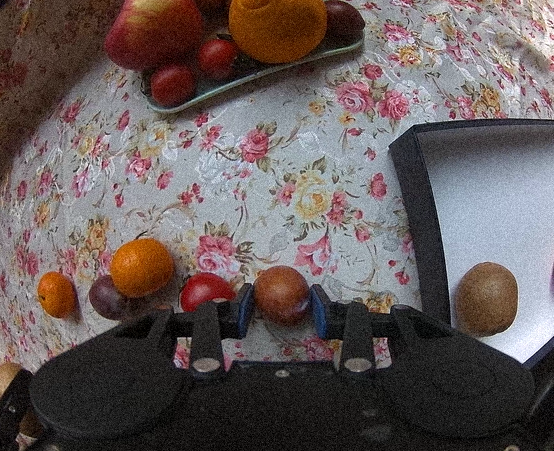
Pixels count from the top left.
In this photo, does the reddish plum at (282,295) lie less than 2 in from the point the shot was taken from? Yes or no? No.
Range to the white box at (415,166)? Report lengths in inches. Approximately 5.1 in.
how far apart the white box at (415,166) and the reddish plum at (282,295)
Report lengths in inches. Approximately 4.0 in.
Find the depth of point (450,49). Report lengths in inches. Approximately 6.4 in.
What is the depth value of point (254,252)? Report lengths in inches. Approximately 6.5 in.
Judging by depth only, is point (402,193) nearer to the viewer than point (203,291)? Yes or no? No.
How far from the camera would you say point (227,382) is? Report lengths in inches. Approximately 2.0 in.
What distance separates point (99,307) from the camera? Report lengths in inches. Approximately 5.4 in.
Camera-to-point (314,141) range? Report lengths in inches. Approximately 6.5 in.
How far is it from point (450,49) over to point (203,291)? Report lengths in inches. Approximately 11.5 in.
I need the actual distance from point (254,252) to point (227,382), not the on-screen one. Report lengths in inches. Approximately 4.6 in.
